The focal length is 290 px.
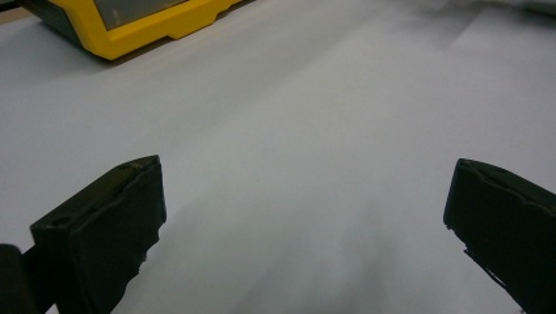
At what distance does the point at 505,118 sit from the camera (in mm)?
214

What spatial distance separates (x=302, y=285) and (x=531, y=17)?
0.418m

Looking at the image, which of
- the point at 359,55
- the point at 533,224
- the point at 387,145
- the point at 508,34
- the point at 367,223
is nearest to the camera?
the point at 533,224

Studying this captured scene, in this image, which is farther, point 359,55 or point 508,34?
point 508,34

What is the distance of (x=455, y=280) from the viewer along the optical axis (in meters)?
0.135

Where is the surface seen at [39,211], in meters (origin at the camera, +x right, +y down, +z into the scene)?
(-0.131, 0.030, 0.155)

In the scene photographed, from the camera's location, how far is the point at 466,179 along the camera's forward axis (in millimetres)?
76

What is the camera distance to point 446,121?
0.691 feet

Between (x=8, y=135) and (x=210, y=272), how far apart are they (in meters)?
0.177

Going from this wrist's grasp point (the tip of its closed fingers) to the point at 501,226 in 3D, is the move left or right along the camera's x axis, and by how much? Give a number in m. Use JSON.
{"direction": "right", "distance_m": 0.044}

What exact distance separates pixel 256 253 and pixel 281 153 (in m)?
0.068

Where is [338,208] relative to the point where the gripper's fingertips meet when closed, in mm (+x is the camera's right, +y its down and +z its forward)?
(25, 21, 46)

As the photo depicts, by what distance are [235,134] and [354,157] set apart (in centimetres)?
8.2

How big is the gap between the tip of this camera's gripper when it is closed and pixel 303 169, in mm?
65

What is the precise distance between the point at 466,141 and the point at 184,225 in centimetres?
19.2

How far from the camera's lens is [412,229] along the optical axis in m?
0.152

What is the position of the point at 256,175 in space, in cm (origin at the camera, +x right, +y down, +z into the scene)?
(-1.3, 1.1, 17.4)

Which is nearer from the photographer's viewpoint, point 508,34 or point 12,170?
point 12,170

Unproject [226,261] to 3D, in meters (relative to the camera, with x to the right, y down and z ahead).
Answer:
(-0.025, 0.051, 0.139)

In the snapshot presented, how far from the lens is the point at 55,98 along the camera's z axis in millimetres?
220

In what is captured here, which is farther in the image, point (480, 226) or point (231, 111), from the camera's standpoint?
point (231, 111)

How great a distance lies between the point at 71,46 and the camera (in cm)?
27.2

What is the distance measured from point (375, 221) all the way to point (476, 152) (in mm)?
96

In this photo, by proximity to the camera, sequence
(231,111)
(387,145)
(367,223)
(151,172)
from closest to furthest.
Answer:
(151,172) → (367,223) → (387,145) → (231,111)

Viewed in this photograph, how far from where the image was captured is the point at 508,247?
0.219 feet

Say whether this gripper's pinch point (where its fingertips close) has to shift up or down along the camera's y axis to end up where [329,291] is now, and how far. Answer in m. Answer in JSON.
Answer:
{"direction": "down", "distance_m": 0.055}

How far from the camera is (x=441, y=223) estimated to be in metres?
0.155
